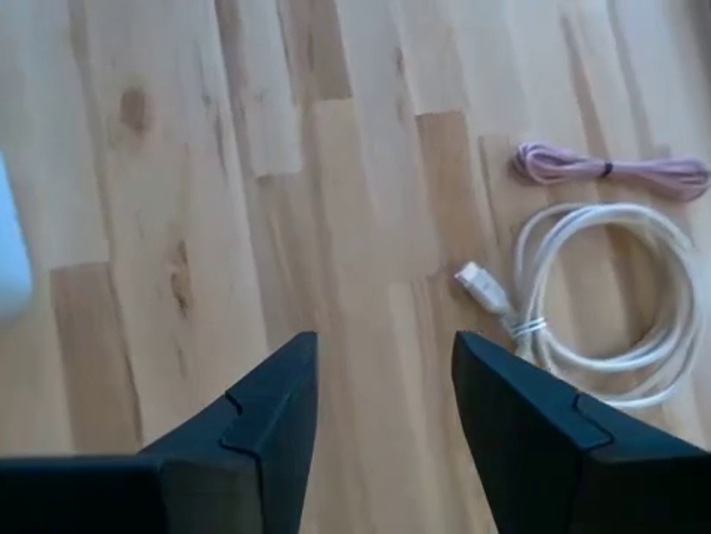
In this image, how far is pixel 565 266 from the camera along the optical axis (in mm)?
365

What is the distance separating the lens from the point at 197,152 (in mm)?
332

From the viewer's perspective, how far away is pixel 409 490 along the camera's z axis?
33.2 centimetres

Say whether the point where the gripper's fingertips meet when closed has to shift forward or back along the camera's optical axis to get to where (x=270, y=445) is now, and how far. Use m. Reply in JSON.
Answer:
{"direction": "back", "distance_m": 0.045}

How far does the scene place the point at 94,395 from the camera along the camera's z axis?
1.008ft

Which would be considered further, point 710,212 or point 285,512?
point 710,212

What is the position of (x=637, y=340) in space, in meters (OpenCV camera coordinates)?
(0.215, 0.056, 0.368)

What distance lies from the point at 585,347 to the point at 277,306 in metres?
0.231

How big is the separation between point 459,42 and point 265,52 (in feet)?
0.487

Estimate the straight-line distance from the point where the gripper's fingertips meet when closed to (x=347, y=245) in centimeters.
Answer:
23.6

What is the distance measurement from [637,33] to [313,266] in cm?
32.8

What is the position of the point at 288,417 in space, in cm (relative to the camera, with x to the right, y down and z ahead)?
(-1.0, 2.3, 7.3)

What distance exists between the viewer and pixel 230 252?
32.9 centimetres

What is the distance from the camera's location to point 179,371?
317 millimetres

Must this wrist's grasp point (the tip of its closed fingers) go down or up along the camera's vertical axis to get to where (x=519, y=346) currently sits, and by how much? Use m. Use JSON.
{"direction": "down", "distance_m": 0.037}

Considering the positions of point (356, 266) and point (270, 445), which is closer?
point (270, 445)

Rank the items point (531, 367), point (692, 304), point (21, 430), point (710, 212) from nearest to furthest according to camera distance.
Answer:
point (531, 367) < point (21, 430) < point (692, 304) < point (710, 212)

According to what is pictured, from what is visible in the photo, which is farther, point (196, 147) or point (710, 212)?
point (710, 212)

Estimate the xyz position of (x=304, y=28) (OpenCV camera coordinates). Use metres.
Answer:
(-0.038, -0.175, 0.353)

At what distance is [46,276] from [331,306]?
0.189 meters

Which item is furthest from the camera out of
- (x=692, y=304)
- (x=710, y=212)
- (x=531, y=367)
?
(x=710, y=212)

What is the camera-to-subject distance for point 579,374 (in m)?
0.346

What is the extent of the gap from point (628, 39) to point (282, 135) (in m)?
0.295

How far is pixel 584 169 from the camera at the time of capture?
36.4 cm

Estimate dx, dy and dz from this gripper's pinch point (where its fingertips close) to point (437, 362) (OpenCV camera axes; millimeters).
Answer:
(50, 49, 235)

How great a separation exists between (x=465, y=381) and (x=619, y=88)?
0.386 meters

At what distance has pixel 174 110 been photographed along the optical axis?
0.333 metres
